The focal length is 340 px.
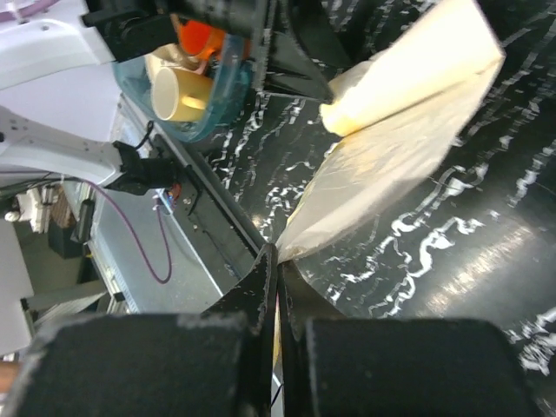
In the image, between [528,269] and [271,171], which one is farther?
[271,171]

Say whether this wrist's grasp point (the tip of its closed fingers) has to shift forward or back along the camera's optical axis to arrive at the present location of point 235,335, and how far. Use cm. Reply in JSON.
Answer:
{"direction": "back", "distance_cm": 11.0}

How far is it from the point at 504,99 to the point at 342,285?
285 millimetres

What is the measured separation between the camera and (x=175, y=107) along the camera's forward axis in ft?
1.672

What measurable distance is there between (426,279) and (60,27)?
1.513 ft

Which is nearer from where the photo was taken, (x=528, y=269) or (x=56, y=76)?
(x=528, y=269)

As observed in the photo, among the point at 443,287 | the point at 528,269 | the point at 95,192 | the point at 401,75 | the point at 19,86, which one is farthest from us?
the point at 95,192

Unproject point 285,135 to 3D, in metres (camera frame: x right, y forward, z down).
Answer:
(0.006, 0.510, -0.114)

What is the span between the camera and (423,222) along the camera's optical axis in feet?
1.263

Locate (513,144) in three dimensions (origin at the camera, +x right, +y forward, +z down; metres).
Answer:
(0.221, 0.320, -0.064)

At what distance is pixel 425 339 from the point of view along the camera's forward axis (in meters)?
0.033

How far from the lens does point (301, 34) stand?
0.413 m

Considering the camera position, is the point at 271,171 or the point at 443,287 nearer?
the point at 443,287

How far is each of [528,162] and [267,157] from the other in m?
0.342

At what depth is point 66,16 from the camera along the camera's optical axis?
1.058 feet

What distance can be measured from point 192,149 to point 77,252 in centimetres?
214.7

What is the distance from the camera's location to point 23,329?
210.1 centimetres

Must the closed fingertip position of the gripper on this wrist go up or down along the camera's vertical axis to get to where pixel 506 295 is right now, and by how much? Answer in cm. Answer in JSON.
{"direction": "down", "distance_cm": 6.4}

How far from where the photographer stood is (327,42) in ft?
1.352

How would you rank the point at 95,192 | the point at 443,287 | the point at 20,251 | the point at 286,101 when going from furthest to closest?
the point at 20,251 > the point at 95,192 > the point at 286,101 > the point at 443,287

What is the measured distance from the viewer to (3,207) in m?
1.377

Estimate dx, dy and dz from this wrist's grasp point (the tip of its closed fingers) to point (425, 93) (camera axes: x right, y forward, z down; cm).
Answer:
(12.8, 14.8, -12.4)

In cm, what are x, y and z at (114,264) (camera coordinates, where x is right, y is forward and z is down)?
(-49.2, 99.5, 15.4)

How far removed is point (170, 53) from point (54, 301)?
2.348m

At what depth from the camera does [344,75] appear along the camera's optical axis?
1.201 feet

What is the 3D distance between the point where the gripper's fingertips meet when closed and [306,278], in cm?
37.2

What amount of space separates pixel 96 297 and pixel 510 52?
2.816 m
